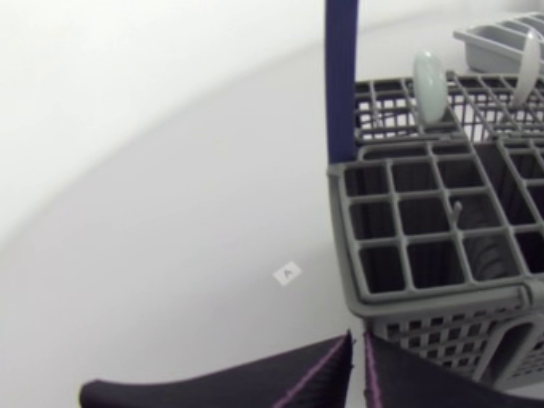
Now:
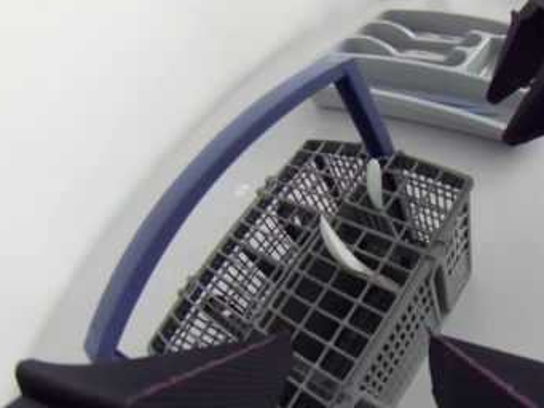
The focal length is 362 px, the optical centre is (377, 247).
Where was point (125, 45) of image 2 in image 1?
out of view
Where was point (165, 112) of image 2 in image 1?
[286, 19]
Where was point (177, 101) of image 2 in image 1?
[303, 15]
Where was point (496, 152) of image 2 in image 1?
out of view
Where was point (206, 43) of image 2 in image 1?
out of view
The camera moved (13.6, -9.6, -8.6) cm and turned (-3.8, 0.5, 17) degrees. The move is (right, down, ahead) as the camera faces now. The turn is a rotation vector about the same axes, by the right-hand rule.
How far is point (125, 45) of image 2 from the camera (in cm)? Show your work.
In image 1: out of view, so can't triangulate
Depth ≈ 44.1 cm
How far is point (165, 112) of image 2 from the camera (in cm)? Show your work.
In image 1: (286, 19)
Lens distortion: too large to triangulate
Depth ≈ 56.8 cm
